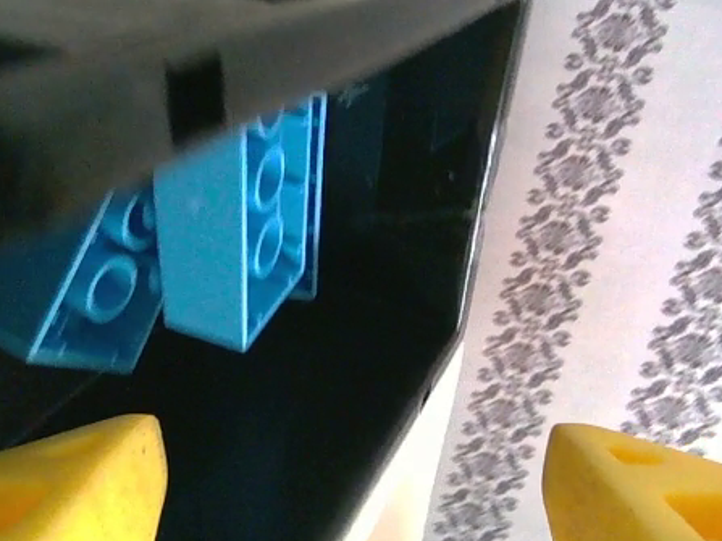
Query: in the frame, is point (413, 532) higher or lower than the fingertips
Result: Lower
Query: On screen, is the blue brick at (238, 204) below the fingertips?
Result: No
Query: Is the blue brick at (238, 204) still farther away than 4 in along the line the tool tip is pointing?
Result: No
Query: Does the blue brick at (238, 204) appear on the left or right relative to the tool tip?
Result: left
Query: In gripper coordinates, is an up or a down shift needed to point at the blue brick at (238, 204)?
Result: Up
